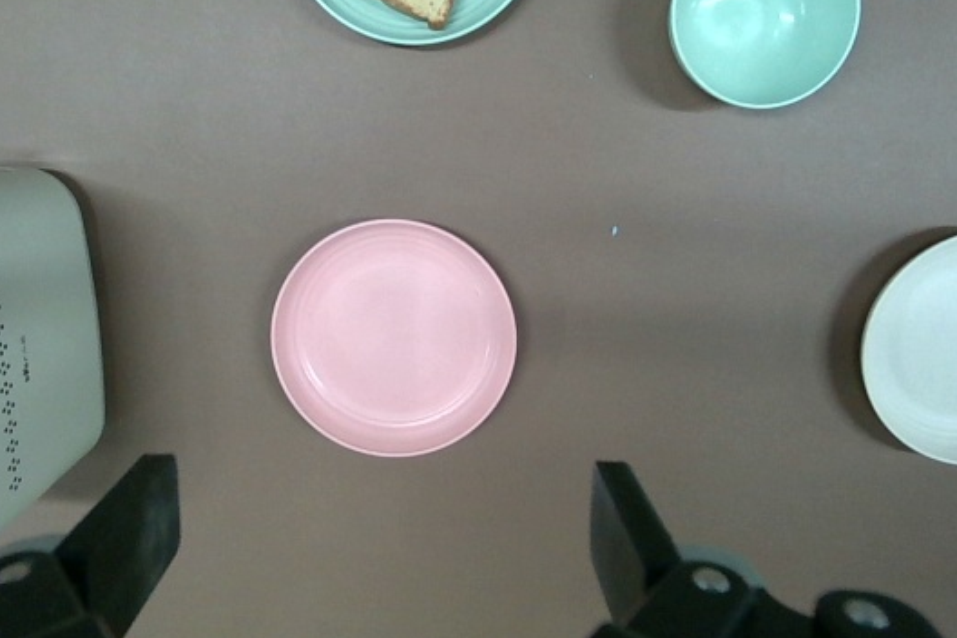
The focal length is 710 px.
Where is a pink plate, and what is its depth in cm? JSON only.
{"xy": [394, 336], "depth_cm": 58.6}
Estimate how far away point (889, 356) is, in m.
0.558
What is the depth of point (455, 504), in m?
0.608
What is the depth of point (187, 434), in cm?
60.3
